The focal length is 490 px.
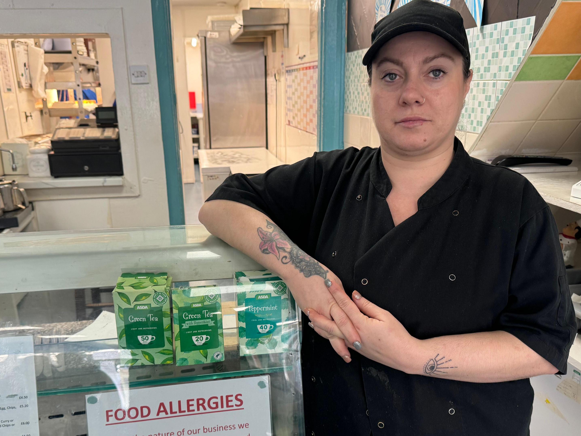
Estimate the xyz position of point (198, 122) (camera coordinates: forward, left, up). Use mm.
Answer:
(9655, 1817, 1900)

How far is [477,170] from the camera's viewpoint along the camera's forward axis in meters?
0.98

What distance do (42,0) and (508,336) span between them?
10.7 feet

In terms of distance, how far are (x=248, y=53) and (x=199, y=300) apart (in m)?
5.09

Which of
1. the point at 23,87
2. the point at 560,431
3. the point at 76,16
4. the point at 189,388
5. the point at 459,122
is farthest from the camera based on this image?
the point at 23,87

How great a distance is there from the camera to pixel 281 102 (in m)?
4.84

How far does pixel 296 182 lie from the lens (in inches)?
44.1

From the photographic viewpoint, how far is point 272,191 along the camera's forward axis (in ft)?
3.70

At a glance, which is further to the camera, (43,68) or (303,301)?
(43,68)

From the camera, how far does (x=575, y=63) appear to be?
167cm

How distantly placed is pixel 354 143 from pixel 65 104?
312 cm

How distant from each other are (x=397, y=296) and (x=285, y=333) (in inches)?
8.8

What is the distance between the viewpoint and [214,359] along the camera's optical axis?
2.57 feet

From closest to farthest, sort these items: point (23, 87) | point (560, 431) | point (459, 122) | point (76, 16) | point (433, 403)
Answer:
point (433, 403) → point (560, 431) → point (459, 122) → point (76, 16) → point (23, 87)

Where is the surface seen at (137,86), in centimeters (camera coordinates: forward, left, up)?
(322, 102, 87)

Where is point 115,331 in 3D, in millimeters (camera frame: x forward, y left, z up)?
(768, 276, -180)

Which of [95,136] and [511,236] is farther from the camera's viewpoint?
[95,136]

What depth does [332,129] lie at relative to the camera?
3.49 metres

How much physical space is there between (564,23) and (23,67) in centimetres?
408

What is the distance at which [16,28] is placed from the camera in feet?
9.89

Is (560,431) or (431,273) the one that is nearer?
(431,273)

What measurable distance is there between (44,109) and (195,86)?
6548mm

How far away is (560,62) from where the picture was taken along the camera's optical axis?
5.42 feet
